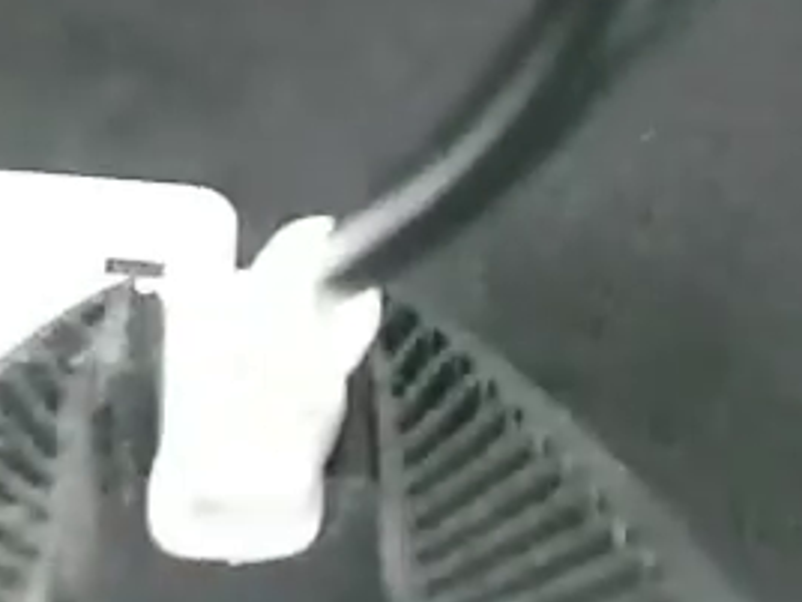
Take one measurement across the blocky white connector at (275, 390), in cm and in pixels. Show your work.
Real size ≈ 1.6 cm
Edge pixels: (164, 380), (346, 397)
Size in pixels = √((346 − 164)² + (397 − 380)²) = 183 px
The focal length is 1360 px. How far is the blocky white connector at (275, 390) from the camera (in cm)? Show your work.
Distance from the camera = focal length × real size ÷ size in pixels = 1360 × 1.6 ÷ 183 = 11.9 cm
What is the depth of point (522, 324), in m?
0.161
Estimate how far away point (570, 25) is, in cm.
16.3
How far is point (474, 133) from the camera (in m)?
0.162
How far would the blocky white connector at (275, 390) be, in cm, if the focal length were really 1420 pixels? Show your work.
Distance from the camera = focal length × real size ÷ size in pixels = 1420 × 1.6 ÷ 183 = 12.4 cm
